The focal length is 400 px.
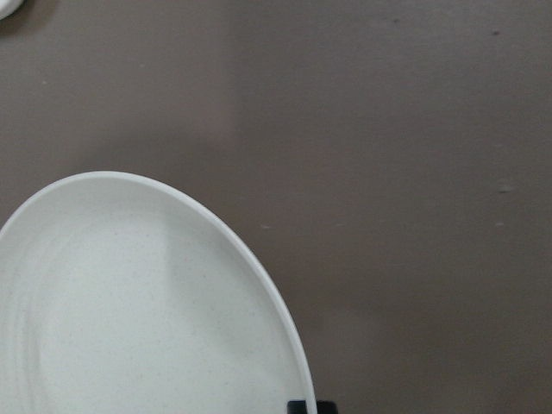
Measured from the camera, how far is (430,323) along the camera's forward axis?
19.7 centimetres

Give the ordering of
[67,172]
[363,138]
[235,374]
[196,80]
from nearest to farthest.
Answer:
1. [235,374]
2. [363,138]
3. [196,80]
4. [67,172]

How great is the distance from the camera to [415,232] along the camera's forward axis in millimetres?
199

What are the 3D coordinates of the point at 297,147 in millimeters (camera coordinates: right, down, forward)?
(11, -32, 215)

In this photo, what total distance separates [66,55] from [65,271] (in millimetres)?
140

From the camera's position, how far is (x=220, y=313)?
7.43 inches

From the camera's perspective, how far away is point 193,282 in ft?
0.63

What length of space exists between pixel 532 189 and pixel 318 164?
10.1cm

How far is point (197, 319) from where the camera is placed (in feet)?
0.63

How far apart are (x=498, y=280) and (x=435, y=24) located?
0.419ft

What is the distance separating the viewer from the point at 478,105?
0.19m

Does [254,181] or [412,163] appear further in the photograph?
[254,181]

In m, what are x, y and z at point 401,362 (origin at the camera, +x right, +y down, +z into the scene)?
(0.063, 0.079, 0.202)

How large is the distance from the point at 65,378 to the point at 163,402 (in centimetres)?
6.2

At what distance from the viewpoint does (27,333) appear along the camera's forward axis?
0.22 m

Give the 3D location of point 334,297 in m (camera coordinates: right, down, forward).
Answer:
(0.030, 0.048, 0.211)

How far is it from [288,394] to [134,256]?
9.9cm

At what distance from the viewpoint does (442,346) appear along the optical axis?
0.644ft

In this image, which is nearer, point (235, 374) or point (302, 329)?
point (235, 374)

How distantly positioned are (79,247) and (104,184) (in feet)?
0.13

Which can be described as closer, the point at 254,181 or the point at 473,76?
the point at 473,76

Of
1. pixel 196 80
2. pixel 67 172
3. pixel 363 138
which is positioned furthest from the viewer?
pixel 67 172

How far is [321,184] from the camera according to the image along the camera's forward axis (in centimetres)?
21.2
